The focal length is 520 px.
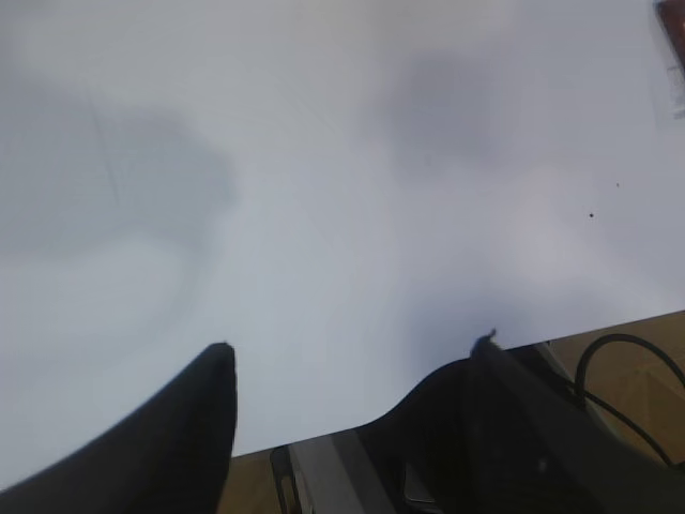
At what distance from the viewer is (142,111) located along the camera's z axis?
0.27m

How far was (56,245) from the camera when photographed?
0.27 meters

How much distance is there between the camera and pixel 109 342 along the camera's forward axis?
275 mm

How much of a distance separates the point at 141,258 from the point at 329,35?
152 mm

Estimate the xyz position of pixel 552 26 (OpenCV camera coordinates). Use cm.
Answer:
(12.0, -12.1, 30.3)

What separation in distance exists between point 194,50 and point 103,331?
0.15 meters

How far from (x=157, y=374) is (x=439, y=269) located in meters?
0.17

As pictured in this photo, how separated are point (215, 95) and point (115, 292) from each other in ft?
0.37

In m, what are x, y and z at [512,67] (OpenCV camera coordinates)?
(0.096, -0.097, 0.301)

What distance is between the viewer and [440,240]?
30.3cm

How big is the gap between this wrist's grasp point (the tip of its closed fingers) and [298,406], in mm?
190

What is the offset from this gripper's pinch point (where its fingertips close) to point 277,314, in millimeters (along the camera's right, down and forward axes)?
(-38, 9, 169)

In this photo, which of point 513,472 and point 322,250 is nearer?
point 513,472

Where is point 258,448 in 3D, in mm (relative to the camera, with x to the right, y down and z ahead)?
(-47, 117, 296)

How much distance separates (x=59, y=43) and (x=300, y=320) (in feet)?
0.60

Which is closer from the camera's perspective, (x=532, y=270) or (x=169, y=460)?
(x=169, y=460)

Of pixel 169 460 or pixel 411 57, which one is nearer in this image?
pixel 169 460

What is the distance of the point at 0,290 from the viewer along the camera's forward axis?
0.860ft

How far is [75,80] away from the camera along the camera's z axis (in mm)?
258

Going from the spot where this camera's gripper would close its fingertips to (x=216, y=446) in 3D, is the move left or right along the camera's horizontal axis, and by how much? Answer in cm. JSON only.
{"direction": "left", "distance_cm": 2.7}

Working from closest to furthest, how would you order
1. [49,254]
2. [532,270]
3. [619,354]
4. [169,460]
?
[169,460] < [49,254] < [532,270] < [619,354]

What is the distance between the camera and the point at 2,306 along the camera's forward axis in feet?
0.86

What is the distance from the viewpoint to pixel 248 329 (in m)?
0.29

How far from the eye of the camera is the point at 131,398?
28.0 centimetres

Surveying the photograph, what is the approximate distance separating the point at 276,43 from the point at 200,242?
0.11m

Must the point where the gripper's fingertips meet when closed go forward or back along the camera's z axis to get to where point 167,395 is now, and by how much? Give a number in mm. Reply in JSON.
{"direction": "back", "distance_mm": 27}

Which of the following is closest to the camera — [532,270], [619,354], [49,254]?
[49,254]
